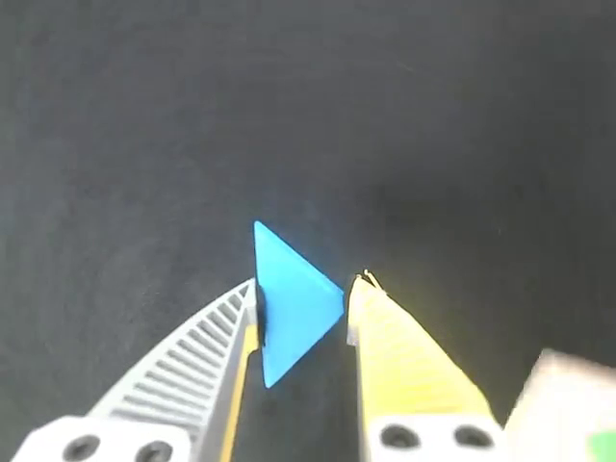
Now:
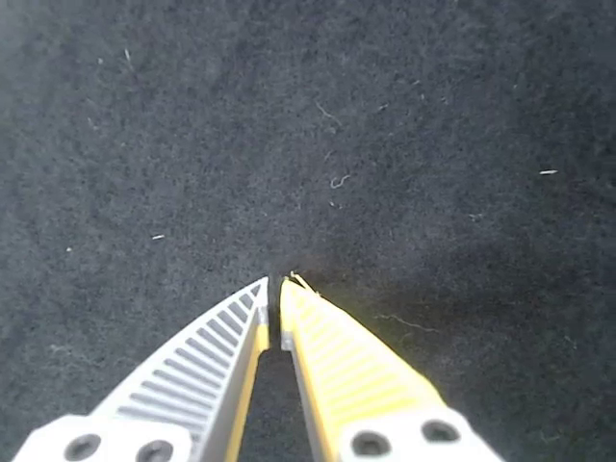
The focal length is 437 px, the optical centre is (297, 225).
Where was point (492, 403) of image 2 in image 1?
[284, 404]
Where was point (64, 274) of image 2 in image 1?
out of view
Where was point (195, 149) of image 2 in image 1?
[57, 283]
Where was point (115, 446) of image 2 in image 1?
on the gripper
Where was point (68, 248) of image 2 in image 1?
out of view
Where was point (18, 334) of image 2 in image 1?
out of view
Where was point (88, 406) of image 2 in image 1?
hidden
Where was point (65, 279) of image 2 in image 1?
out of view
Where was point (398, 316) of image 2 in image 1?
hidden
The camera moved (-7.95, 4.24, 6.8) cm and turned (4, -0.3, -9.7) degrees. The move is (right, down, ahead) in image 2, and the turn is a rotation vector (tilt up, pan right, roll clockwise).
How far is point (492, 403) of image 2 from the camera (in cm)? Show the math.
Same point in image 1: (284, 404)
Lens distortion: small
Without the rotation = (284, 404) rotated by (-4, 0.3, 9.7) degrees = (252, 436)
Shift in x = 252 - 492 = -240 px
Pixels from centre = 252 - 297 = -45 px
Depth = (focal length · move right - pixels from centre · move ahead) / shift = (437 · (-7.95) - (-45) · 6.8) / (-240) = (-3474.15 - (-306)) / (-240) = -3168.15 / (-240) = 13.2 cm
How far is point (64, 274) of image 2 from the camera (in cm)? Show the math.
Same point in image 1: out of view, so can't triangulate
Depth by eye ≈ 12.8 cm
